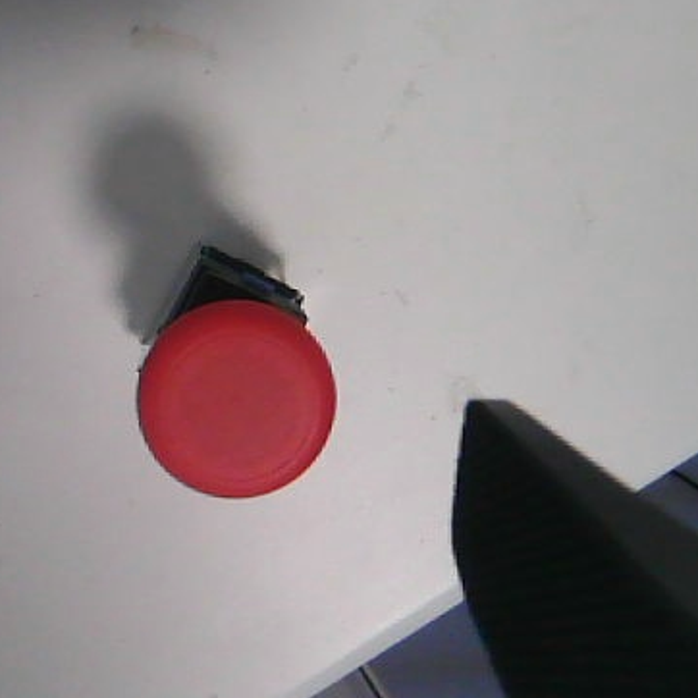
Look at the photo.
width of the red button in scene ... 3.7cm
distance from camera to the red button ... 17.9cm
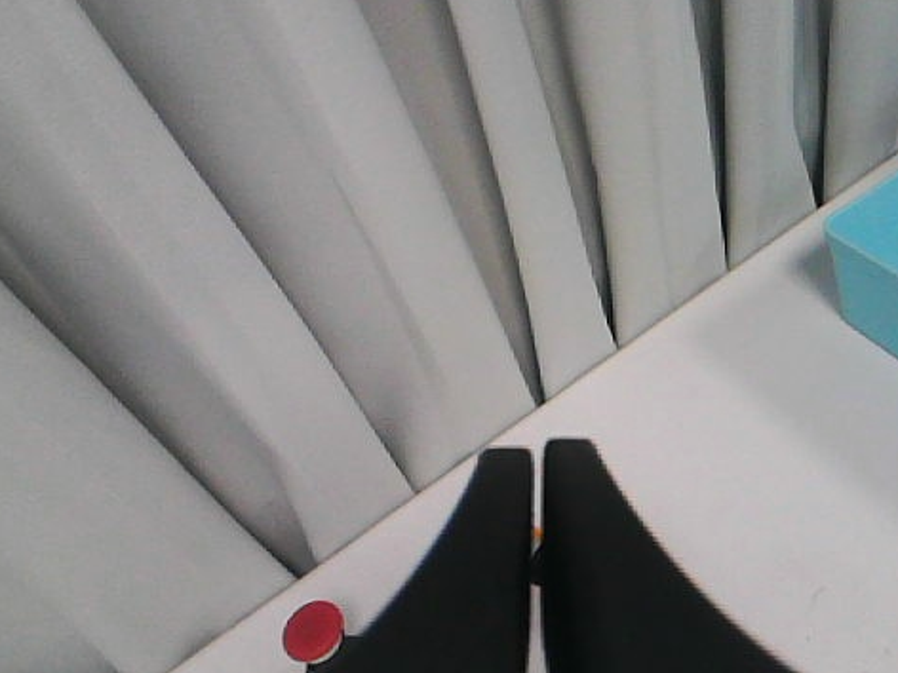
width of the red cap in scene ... 3.7cm
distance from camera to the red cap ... 56.8cm
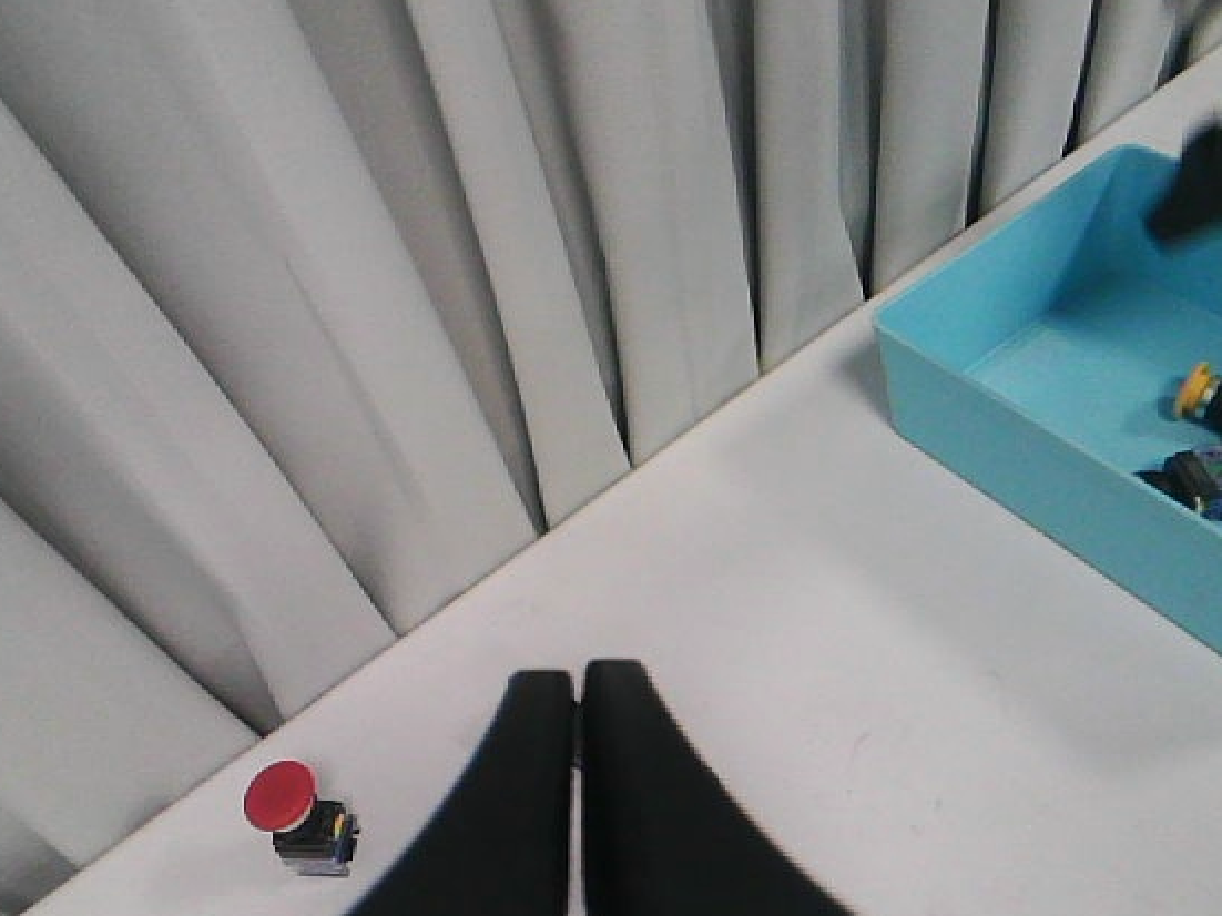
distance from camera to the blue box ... 75.2cm
